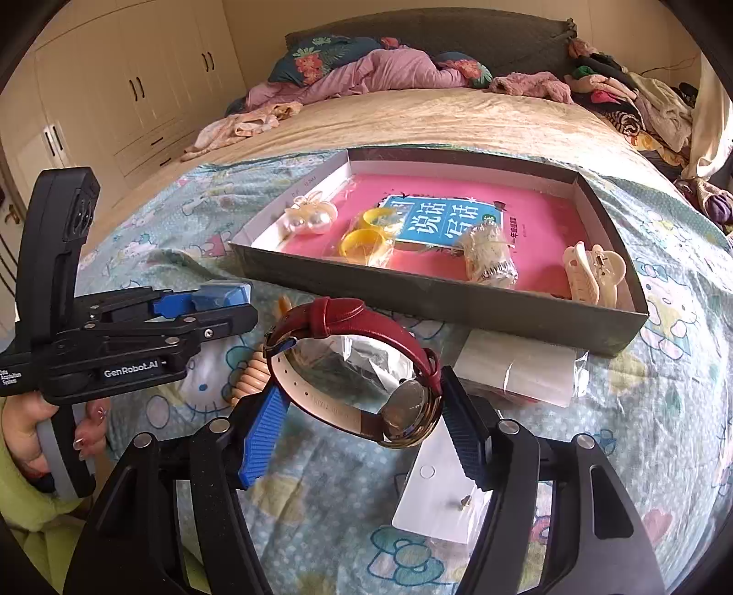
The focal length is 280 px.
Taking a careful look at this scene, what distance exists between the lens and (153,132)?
4.708 feet

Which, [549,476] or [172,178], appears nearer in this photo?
[549,476]

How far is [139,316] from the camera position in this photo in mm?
151

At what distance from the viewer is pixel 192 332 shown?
0.402 ft

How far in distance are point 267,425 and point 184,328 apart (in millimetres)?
72

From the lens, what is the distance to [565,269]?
17.9 cm

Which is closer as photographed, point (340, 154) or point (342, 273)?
point (342, 273)

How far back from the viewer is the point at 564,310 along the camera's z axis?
0.121m

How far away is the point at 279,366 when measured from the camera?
0.329 feet

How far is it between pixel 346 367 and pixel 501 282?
103mm

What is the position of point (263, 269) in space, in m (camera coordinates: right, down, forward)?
(-0.077, -0.023, 0.204)

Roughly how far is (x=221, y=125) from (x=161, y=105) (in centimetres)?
142.0

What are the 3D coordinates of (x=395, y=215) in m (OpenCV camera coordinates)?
(0.026, -0.073, 0.233)

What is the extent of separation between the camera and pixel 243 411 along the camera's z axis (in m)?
0.081

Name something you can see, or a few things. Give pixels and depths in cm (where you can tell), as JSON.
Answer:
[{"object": "red-strapped watch", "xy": [352, 366], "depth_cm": 14.4}, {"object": "orange coil hair tie", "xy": [249, 378]}, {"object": "wardrobe", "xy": [124, 90]}, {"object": "wrapped white packet", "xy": [517, 366], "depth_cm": 13.1}, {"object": "white earring card", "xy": [439, 499], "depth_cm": 10.3}]

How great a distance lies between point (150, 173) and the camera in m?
1.558

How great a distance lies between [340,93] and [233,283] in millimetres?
1471

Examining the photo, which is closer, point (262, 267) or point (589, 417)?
point (589, 417)
